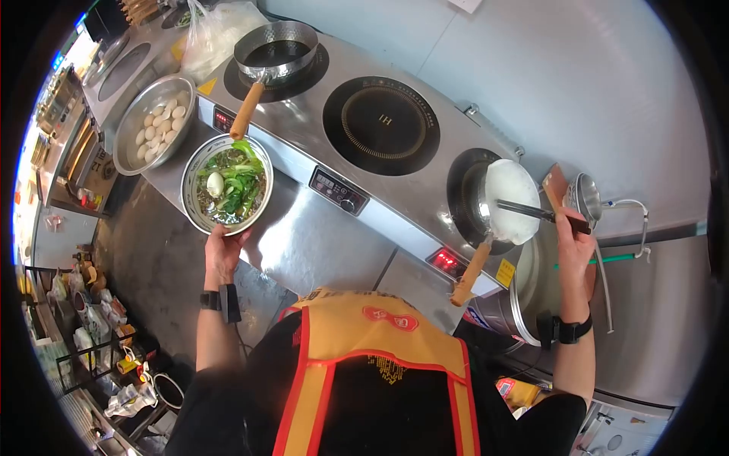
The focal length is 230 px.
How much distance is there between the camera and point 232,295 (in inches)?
13.74

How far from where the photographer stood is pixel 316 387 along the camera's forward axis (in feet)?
0.602

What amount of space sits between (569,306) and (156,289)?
193.7cm

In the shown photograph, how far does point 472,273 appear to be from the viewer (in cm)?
42.0

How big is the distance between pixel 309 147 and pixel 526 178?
0.522 metres

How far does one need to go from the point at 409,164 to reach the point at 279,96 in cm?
36.5

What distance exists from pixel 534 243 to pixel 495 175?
3.142 ft

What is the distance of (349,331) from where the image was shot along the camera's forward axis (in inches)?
9.98

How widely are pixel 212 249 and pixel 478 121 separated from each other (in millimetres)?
893

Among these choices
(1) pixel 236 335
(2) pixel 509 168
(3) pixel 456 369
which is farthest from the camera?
(2) pixel 509 168

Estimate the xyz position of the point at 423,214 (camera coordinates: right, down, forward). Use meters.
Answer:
(0.117, -0.032, 0.502)

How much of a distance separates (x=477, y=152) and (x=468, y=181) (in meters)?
0.094

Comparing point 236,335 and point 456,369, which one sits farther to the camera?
point 236,335

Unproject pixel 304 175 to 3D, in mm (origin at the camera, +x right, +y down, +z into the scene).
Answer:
(-149, -122, 510)

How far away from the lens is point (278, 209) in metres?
0.559

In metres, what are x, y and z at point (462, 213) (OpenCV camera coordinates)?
(0.224, -0.037, 0.537)

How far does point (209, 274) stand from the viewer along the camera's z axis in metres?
0.369

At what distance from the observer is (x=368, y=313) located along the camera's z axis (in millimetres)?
301

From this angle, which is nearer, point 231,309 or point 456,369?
point 456,369

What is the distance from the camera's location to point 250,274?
1.209m

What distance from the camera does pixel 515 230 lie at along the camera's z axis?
44.3 cm

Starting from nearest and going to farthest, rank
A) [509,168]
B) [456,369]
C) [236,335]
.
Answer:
1. [456,369]
2. [236,335]
3. [509,168]
